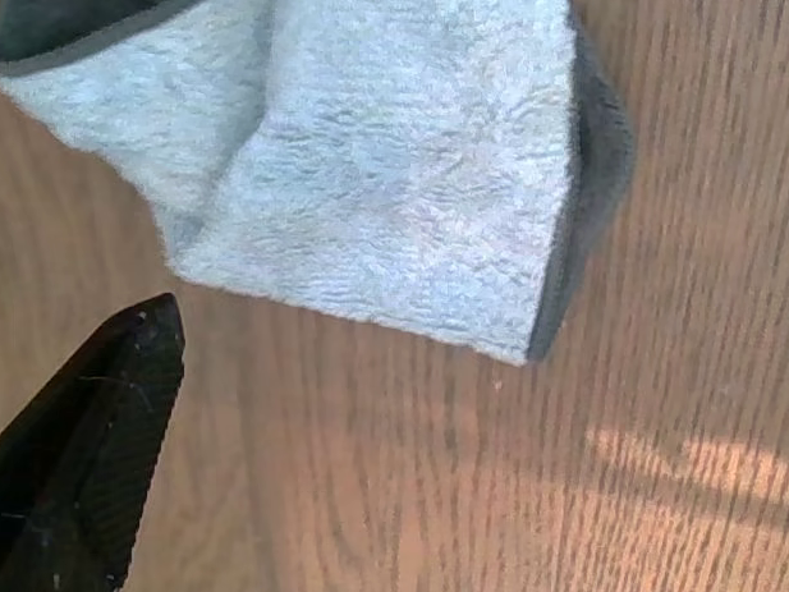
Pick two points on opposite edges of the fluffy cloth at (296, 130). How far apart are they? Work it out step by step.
Actual span ≈ 15.9 cm
Opposite edges: (53, 130), (628, 130)
Span in pixels = 628 − 53 = 575 px
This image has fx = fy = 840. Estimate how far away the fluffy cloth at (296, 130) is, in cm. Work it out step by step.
Distance = focal length × actual span ÷ span in pixels = 840 × 15.9 ÷ 575 = 23.2 cm
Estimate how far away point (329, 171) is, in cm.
23.4
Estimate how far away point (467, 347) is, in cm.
28.6
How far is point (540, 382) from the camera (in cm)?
29.1
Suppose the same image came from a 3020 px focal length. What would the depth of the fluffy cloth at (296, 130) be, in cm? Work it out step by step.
Distance = focal length × actual span ÷ span in pixels = 3020 × 15.9 ÷ 575 = 83.5 cm
